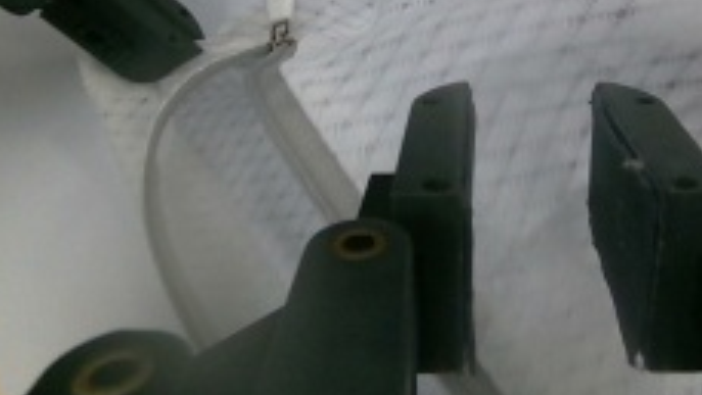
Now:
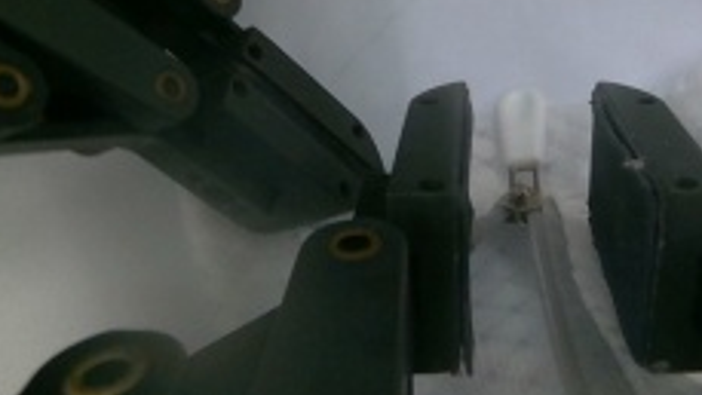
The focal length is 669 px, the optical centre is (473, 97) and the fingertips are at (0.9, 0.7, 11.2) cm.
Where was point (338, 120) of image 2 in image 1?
[169, 4]
